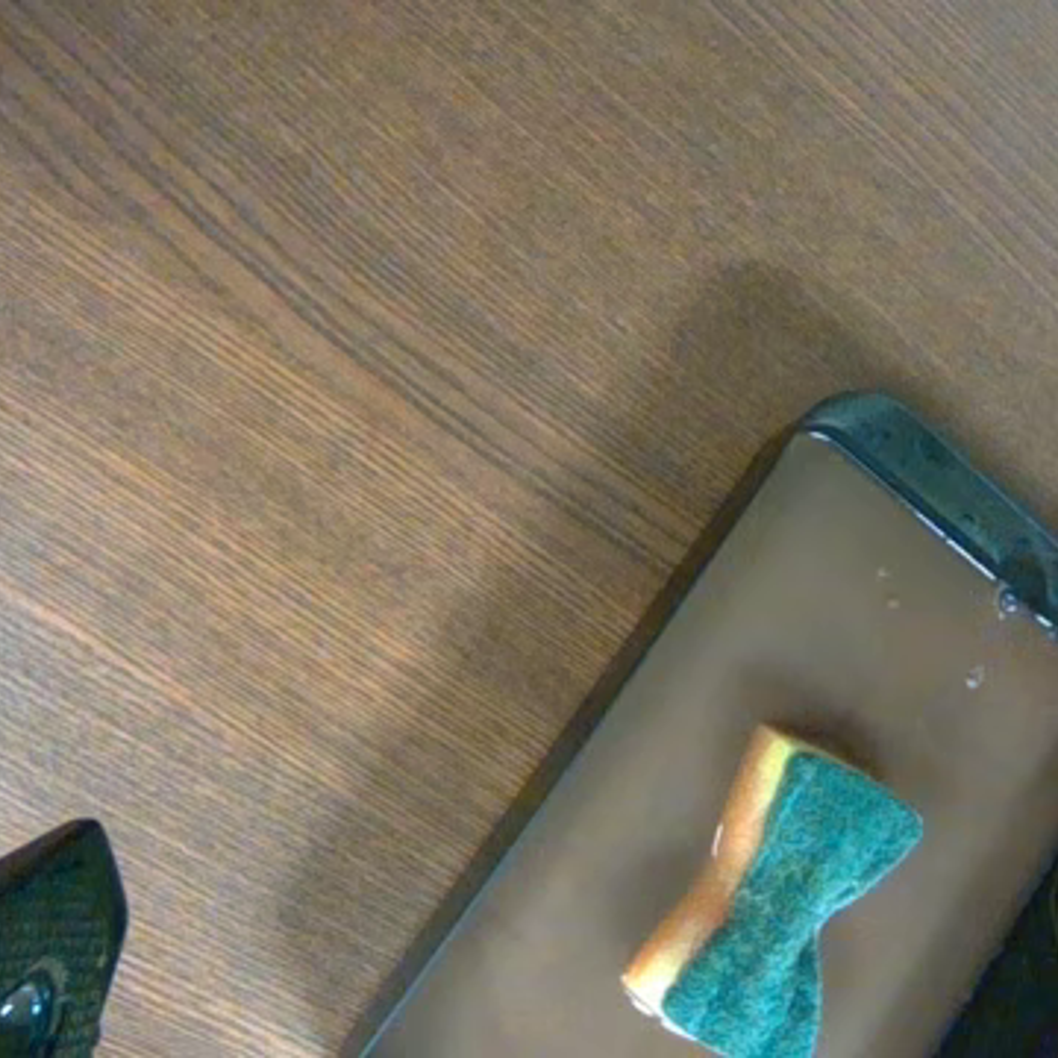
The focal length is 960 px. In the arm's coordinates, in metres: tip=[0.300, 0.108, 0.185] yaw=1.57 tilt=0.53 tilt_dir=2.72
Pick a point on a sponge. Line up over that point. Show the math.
Sponge: pixel (818, 833)
Where the gripper would land: (437, 660)
Offset right in the picture ≈ 0.109 m
Offset up in the picture ≈ -0.050 m
Picture right, in the arm's axes = (cos(yaw), sin(yaw)) = (cos(1.57), sin(1.57)) = (0.001, 1.000)
Picture up, in the arm's axes = (-sin(yaw), cos(yaw)) = (-1.000, 0.001)
Move = offset right × picture right + offset up × picture up = 0.109 × (0.001, 1.000) + (-0.050) × (-1.000, 0.001) = (0.050, 0.109) m
Target = tip + move = (0.300, 0.108) + (0.050, 0.109) = (0.350, 0.217) m
Length of the move = √(0.050² + 0.109²) = 0.120 m
Lined up to begin with (within 0.02 m)? 0.120 ≥ 0.02, so no
